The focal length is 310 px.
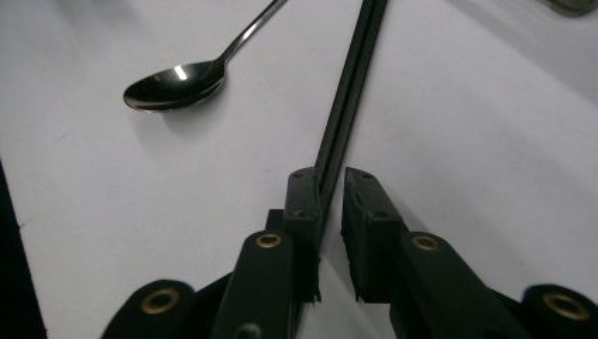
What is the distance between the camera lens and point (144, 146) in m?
0.15

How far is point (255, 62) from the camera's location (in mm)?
160

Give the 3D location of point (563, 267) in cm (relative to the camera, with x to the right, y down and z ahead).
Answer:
(9.1, 3.4, 10.4)

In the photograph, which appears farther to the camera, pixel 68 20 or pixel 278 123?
pixel 68 20

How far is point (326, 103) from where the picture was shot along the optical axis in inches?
5.66

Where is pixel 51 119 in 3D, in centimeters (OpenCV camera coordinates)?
(-13.5, -2.7, 16.6)

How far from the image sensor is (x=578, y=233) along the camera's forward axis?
10.8cm

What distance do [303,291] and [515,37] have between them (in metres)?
0.15

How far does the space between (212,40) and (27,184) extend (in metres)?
0.12

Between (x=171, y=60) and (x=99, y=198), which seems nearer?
(x=99, y=198)

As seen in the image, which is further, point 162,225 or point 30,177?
point 30,177

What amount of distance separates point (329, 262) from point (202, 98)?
93 mm

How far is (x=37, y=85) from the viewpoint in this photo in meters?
0.18

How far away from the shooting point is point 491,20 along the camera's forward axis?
14.9 centimetres

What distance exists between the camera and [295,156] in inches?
5.33

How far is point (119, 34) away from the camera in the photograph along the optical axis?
186 millimetres

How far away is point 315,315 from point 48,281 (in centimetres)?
11.2

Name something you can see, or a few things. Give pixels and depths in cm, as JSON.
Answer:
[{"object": "chopsticks", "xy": [349, 85], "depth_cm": 14.5}]
